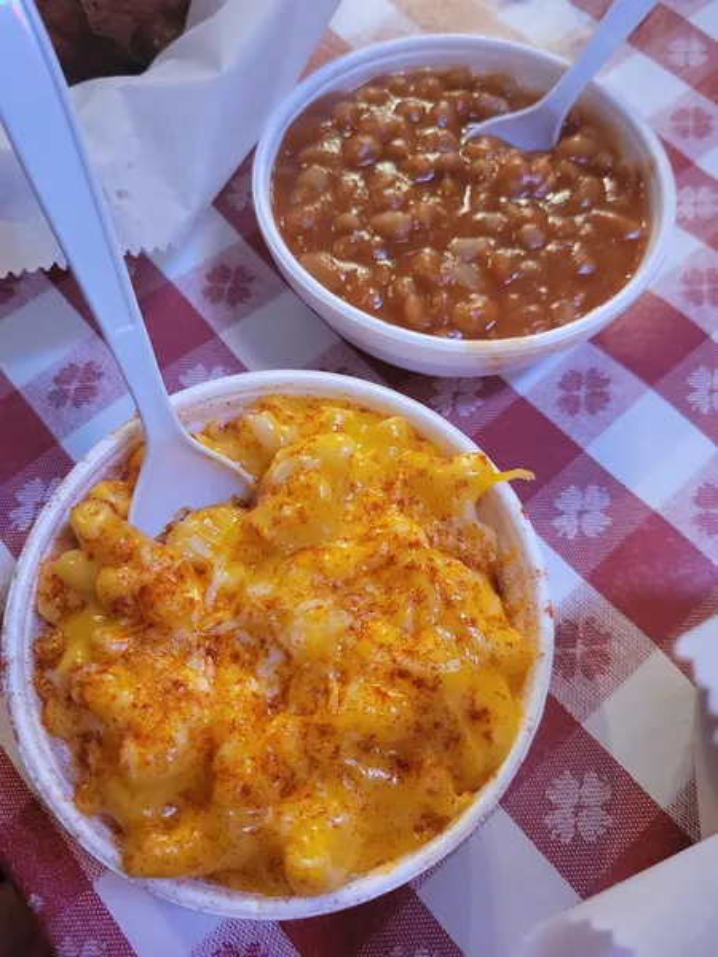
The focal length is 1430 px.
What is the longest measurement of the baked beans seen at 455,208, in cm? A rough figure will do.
10cm end to end.
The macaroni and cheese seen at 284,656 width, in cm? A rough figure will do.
Looks like 10cm.
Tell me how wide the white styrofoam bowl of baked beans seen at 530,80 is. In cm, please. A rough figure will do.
Maybe 11cm.
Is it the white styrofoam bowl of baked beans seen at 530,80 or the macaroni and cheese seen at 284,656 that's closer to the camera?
Looks like the macaroni and cheese.
